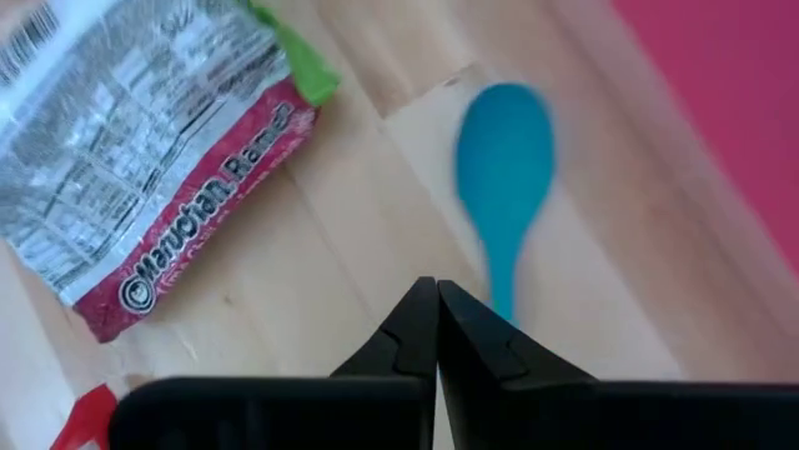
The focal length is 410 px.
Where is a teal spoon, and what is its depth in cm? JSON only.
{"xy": [506, 143], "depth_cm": 15.8}
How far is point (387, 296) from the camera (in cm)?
16.1
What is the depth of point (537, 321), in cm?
15.2
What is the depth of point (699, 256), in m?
0.146
